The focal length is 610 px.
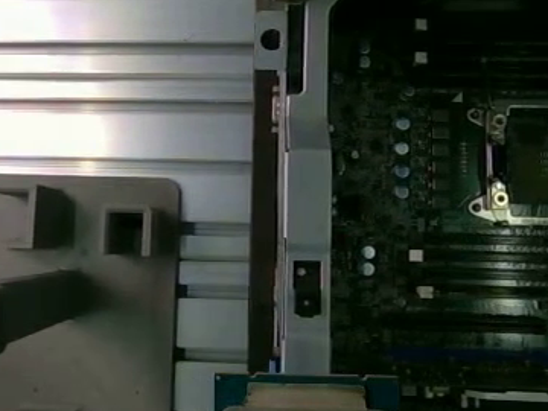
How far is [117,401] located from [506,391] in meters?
0.220

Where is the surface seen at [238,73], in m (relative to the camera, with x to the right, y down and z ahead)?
(-0.023, -0.085, 0.386)

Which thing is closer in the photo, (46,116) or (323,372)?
(323,372)

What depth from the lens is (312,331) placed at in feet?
0.707

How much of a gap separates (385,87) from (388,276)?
11.2 cm

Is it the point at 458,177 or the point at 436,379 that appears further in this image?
the point at 458,177

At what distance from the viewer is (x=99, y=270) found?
374mm

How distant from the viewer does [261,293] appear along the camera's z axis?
364mm

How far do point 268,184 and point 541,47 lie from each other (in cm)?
18.1

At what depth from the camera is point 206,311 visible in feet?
1.240

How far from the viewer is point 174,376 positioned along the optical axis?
37.6 cm

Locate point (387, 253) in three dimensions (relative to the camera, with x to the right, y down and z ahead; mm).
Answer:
(66, 28, 364)

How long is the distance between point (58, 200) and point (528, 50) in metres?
0.299

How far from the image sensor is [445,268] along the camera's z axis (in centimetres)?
36.3

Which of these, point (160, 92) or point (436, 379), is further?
point (160, 92)

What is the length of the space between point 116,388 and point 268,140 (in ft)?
0.590

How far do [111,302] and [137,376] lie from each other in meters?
0.049

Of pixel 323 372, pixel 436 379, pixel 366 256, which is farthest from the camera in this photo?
pixel 366 256

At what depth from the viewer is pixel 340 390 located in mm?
159

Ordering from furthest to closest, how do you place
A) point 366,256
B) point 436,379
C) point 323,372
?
point 366,256, point 436,379, point 323,372

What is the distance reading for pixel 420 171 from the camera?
0.368 meters

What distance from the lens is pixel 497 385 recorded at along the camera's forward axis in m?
0.306

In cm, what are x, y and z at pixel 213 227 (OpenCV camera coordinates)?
(-3.9, 1.4, 38.3)
